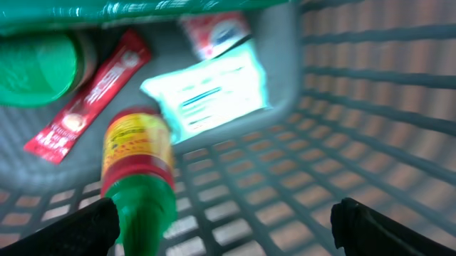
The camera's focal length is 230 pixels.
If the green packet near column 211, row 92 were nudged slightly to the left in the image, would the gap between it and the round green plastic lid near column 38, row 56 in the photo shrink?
Yes.

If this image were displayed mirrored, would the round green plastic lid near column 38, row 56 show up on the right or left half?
Right.

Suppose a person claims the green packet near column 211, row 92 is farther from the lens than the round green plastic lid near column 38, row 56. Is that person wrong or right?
Right.

